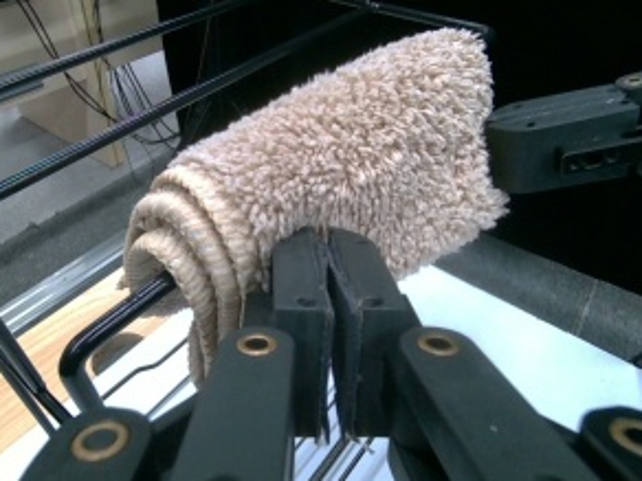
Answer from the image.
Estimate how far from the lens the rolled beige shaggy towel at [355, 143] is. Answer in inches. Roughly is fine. 5 inches.
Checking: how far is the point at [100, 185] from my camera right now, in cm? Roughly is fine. 149 centimeters.
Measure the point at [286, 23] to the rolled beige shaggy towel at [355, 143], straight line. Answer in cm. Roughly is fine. 132 centimeters.
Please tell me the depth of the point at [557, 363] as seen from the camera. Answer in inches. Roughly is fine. 16 inches.
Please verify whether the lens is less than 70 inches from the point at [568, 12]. Yes.
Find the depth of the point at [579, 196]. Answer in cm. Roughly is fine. 116 centimeters.
